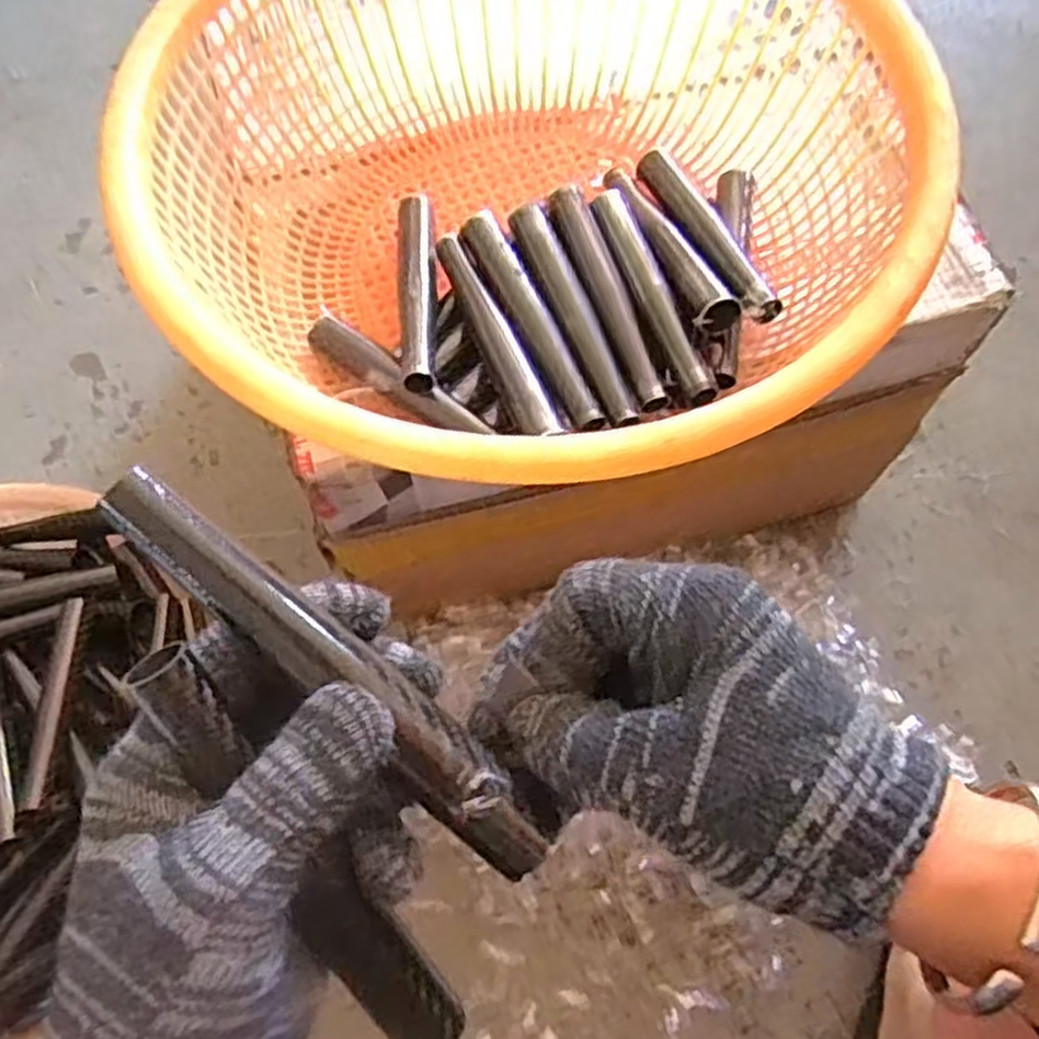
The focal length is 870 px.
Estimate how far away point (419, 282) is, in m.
0.486
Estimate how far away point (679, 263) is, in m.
0.497
